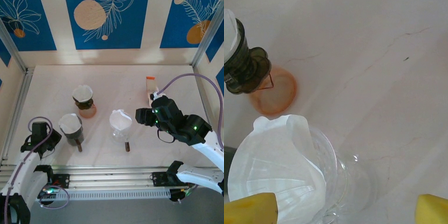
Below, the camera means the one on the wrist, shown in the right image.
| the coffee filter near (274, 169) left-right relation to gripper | Left. |
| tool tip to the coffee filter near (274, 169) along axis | 10.5 cm. |
